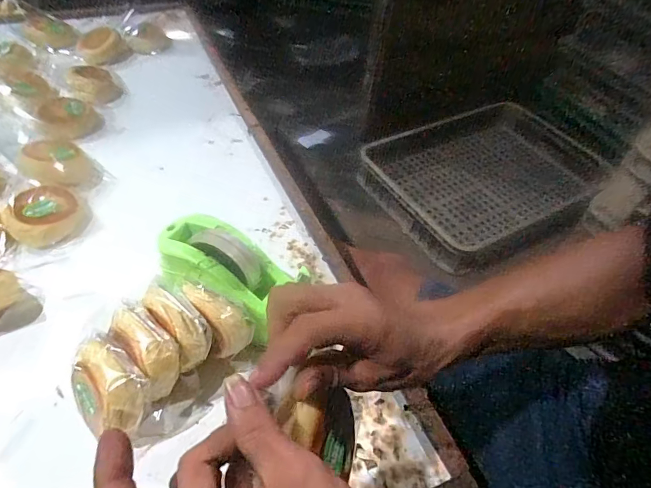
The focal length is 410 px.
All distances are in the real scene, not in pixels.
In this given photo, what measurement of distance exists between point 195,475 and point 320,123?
1296 mm

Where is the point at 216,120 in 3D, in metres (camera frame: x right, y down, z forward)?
(-0.207, -0.233, 0.786)

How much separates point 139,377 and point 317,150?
911 millimetres

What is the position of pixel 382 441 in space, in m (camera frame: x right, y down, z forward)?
(0.059, 0.203, 0.427)

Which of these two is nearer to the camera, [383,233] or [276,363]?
[276,363]

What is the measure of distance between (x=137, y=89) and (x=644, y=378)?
91.4cm

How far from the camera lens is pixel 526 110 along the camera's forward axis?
1224 mm

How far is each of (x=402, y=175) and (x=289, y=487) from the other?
3.381 feet

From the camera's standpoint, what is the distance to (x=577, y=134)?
3.774 feet

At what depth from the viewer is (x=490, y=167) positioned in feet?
3.921

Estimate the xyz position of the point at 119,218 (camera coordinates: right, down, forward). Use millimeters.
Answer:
(-299, -36, 602)

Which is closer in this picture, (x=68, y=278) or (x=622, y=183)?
(x=68, y=278)

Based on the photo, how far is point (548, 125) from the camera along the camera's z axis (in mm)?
1193

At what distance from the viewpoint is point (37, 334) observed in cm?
46.6

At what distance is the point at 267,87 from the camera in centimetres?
140.5

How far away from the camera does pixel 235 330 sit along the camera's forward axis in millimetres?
434

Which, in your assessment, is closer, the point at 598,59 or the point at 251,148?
the point at 251,148

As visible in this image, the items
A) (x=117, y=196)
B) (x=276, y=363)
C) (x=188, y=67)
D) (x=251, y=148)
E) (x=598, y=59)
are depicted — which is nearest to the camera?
(x=276, y=363)

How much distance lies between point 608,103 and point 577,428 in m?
1.016

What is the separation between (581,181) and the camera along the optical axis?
3.613 ft

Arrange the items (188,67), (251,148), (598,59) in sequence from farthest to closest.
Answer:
1. (598,59)
2. (188,67)
3. (251,148)

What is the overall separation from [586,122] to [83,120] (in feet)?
4.003

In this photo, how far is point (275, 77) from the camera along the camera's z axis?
4.562ft
